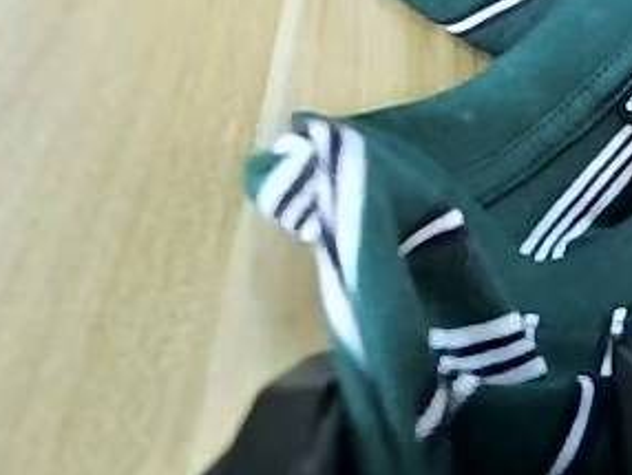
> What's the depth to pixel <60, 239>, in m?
0.107 metres.
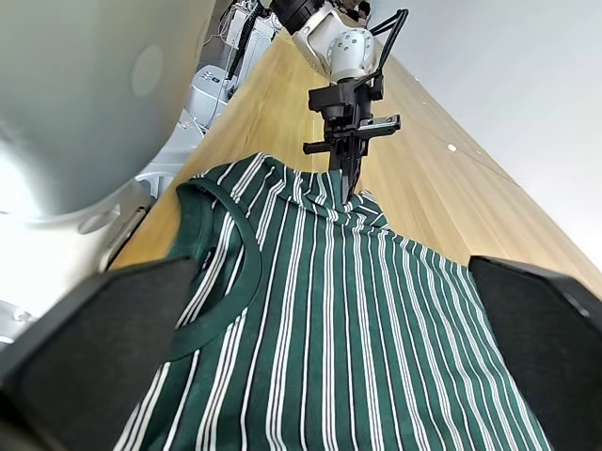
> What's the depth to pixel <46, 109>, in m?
0.081 metres.
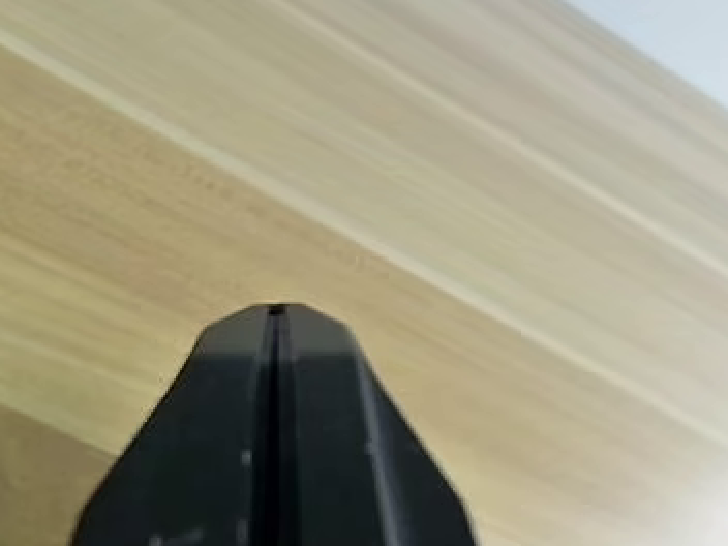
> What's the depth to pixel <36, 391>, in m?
0.104 metres.
